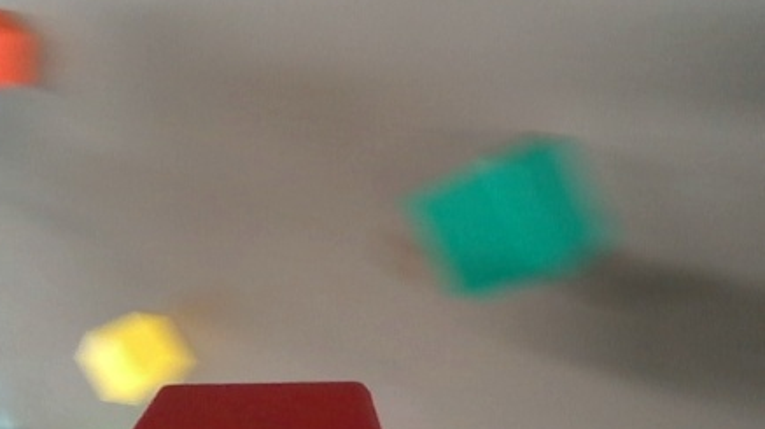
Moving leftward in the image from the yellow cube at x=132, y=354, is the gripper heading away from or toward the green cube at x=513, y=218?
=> away from
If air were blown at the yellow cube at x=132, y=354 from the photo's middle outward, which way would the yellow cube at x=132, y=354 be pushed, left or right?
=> left
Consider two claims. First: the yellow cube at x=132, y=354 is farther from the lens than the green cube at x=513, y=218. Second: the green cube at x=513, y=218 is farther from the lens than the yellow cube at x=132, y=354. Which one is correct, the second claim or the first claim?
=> the first claim
